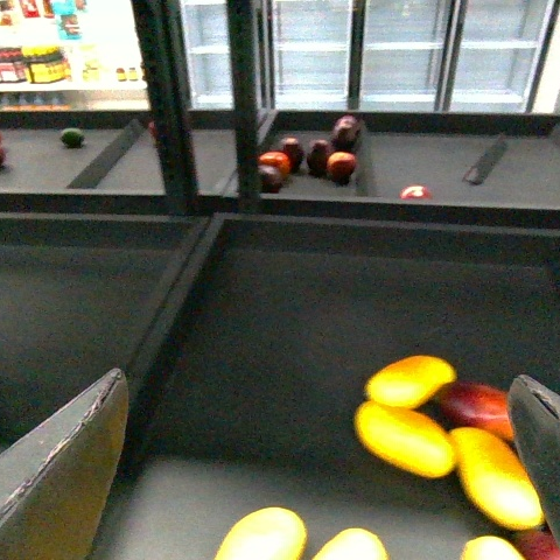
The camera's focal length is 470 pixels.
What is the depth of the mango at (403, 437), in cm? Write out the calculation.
Real span ≈ 12.1 cm
Edges: (355, 420), (455, 457)
Apparent span = sqrt((455 - 355)^2 + (457 - 420)^2) = 107 px
Depth = focal length * real span / apparent span = 470 * 12.1 / 107 = 53.1 cm
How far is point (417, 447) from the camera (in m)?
0.522
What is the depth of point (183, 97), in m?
0.817
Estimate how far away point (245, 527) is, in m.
0.455
